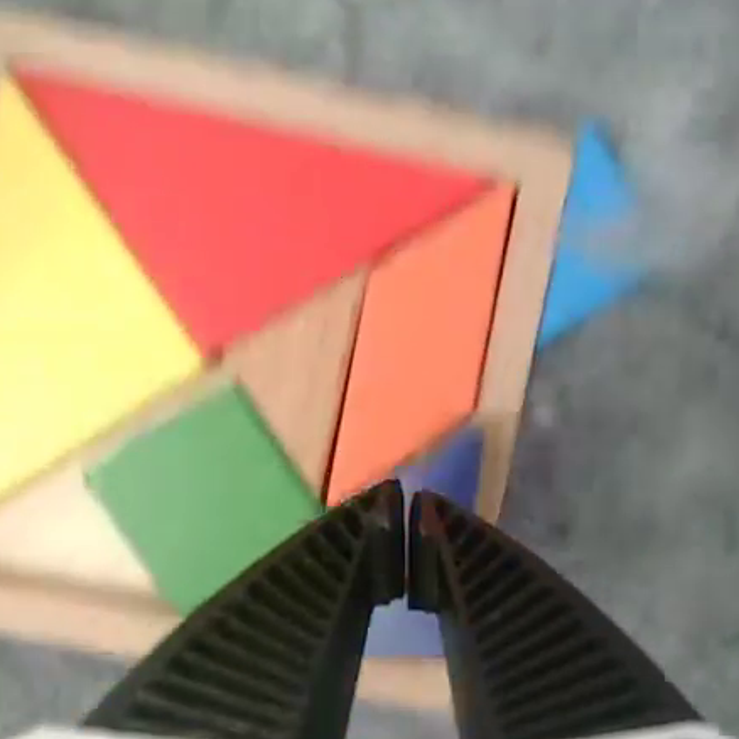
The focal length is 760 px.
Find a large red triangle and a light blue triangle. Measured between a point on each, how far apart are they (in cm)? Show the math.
Large red triangle: at (240, 215), depth ≈ 15.1 cm
Light blue triangle: at (589, 275), depth ≈ 15.9 cm
Difference across the image ≈ 7.1 cm
Depth difference = 15.9 - 15.1 = 0.8 cm
Straight-line distance = sqrt(difference across the image^2 + depth difference^2) = sqrt(7.1^2 + 0.8^2) = 7.1 cm
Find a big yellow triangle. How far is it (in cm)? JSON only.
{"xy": [61, 341], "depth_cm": 14.9}
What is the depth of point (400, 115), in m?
0.153
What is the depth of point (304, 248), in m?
0.152
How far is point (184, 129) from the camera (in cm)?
15.0
